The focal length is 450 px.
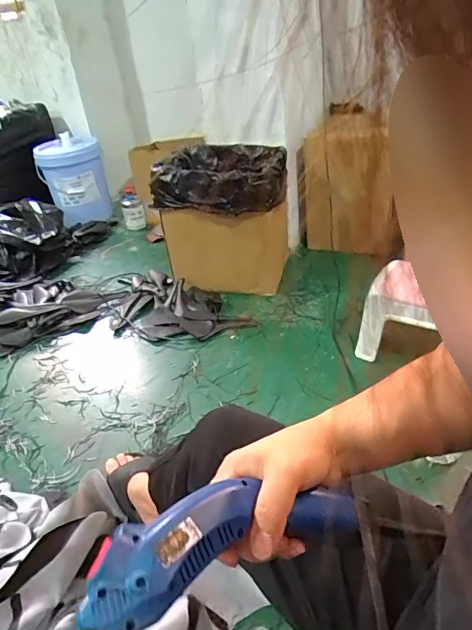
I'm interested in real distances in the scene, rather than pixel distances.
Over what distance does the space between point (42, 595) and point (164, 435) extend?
41.7cm

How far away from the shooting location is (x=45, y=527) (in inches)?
30.20

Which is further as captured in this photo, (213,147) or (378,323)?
(213,147)

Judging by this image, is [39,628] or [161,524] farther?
[39,628]

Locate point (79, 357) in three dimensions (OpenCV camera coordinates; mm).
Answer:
(-456, 124, 1298)

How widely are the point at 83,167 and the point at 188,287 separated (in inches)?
31.97

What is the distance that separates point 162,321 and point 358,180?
0.791 m

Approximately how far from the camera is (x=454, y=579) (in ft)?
0.803

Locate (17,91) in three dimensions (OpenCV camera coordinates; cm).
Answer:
(-88.3, -90.5, 180.3)

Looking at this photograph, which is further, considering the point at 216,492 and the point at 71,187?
the point at 71,187

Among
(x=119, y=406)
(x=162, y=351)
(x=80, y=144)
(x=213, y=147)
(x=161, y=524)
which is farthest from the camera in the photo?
(x=80, y=144)

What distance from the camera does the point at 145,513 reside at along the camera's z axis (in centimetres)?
79.7

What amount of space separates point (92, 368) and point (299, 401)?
1.940ft

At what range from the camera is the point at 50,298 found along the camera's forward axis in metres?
1.488

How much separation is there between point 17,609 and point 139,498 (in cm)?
22.9

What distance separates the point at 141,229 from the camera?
199.3 cm

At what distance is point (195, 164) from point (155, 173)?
1.038ft

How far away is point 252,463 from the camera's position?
1.084 feet

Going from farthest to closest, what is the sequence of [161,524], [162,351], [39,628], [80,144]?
[80,144], [162,351], [39,628], [161,524]

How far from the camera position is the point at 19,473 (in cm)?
98.3

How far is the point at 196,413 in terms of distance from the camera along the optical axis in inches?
42.40

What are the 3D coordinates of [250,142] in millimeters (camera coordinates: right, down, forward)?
(51, -589, 1520)

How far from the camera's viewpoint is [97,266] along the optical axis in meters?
1.794
